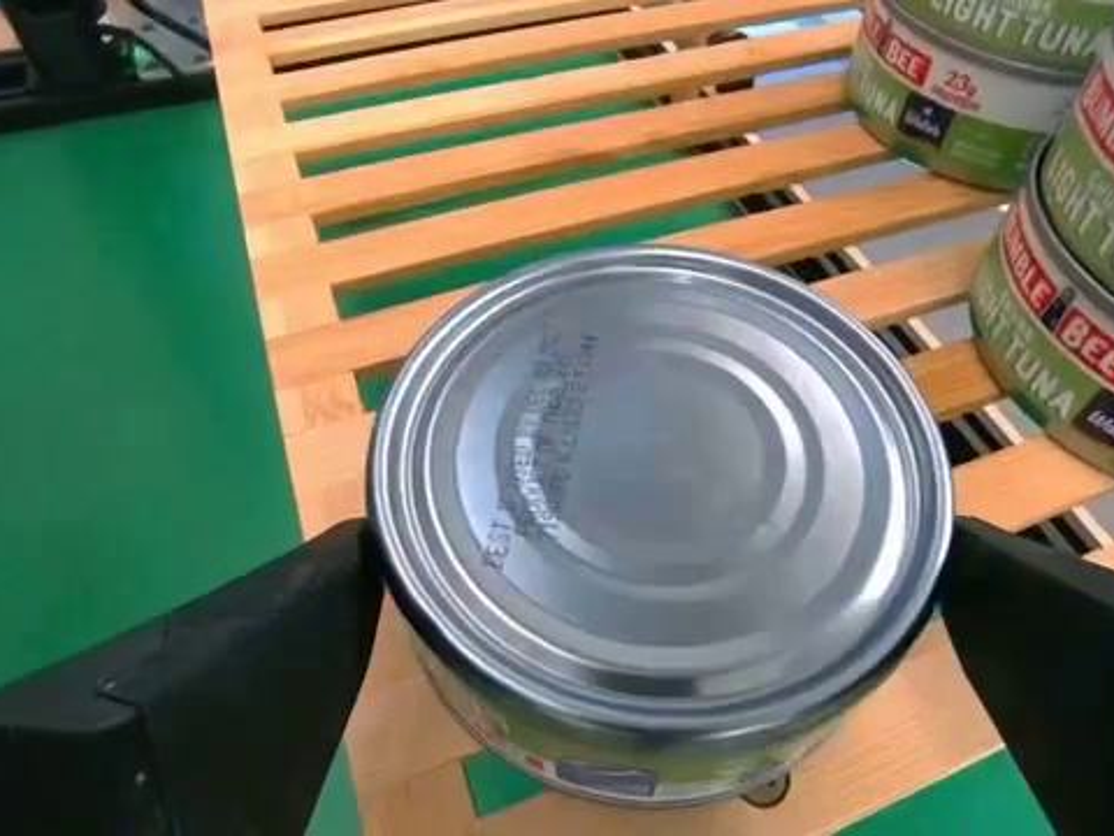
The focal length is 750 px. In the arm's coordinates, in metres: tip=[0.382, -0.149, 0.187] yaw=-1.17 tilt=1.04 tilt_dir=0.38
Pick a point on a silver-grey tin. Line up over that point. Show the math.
Silver-grey tin: pixel (660, 472)
Going straight down, the gripper lands at: (660, 548)
Error right in the picture: about -0.002 m
Error up in the picture: about 0.000 m
Picture right, in the arm's axes = (cos(yaw), sin(yaw)) = (cos(-1.17), sin(-1.17)) = (0.390, -0.921)
Picture up, in the arm's axes = (-sin(yaw), cos(yaw)) = (0.921, 0.390)
Move = error right * picture right + error up * picture up = -0.002 * (0.390, -0.921) + 0.000 * (0.921, 0.390) = (-0.001, 0.002) m
Target = tip + move = (0.382, -0.149) + (-0.001, 0.002) = (0.381, -0.147) m
Distance to move = sqrt((-0.001)^2 + 0.002^2) = 0.002 m
Lined up before the move (within 0.02 m)? 0.002 < 0.02, so yes
